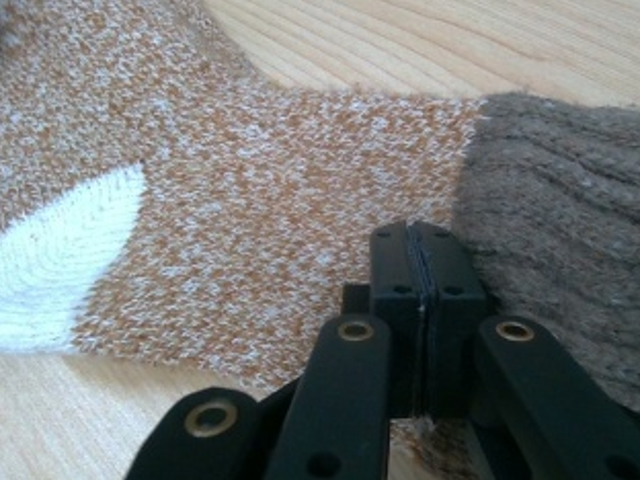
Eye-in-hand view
Depth reading at the surface at (421,407)? Roughly is fine.
=> Estimated at 8 cm.
Depth reading at the grey ribbed cuff near (638,220)? Roughly is fine.
=> Estimated at 9 cm.
Depth reading at the surface at (58,103)? Roughly is fine.
=> Estimated at 16 cm.
Depth reading at the surface at (128,25)? Roughly is fine.
=> Estimated at 17 cm.
Depth reading at the surface at (524,193)? Roughly is fine.
=> Estimated at 11 cm.
